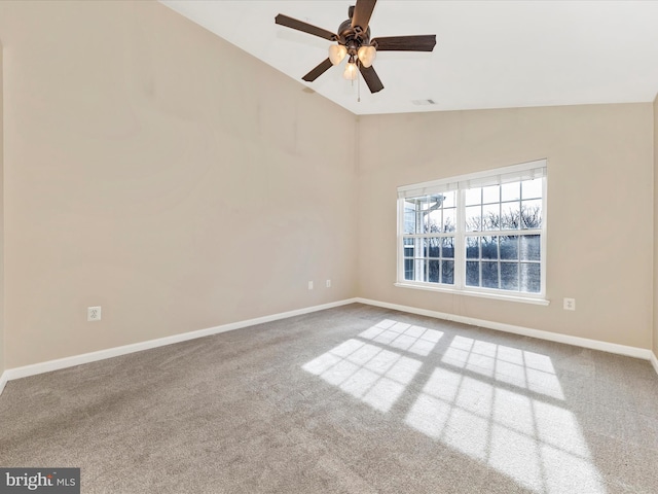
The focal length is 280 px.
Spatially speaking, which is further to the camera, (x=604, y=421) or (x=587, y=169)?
(x=587, y=169)

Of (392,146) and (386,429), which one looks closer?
(386,429)

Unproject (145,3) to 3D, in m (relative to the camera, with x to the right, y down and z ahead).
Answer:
(-1.76, -2.33, 2.71)

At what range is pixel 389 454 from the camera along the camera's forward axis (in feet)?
4.61

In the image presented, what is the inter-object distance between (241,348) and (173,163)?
199 cm

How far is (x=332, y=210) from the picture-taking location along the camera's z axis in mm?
4547

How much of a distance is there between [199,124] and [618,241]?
434cm

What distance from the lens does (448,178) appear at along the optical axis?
3828 millimetres

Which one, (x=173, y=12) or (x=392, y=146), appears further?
(x=392, y=146)

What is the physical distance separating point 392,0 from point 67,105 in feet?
8.88

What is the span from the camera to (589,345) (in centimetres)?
281

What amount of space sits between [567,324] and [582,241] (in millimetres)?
872

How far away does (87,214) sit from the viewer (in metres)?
2.43

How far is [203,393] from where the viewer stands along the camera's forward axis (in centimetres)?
196

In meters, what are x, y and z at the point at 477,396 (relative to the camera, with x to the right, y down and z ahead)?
(1.01, 1.02, 1.93)

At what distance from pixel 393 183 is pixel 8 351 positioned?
4.50 m

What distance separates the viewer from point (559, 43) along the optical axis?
2.05 metres

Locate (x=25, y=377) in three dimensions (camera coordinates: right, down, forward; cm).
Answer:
(-233, 100, 217)

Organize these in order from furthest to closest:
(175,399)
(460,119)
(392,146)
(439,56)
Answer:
(392,146) → (460,119) → (439,56) → (175,399)

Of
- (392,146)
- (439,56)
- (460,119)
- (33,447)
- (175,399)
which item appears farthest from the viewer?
(392,146)

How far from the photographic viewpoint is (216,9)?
9.28ft

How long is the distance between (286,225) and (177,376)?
2.21 meters

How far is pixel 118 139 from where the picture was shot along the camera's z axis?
8.41 feet
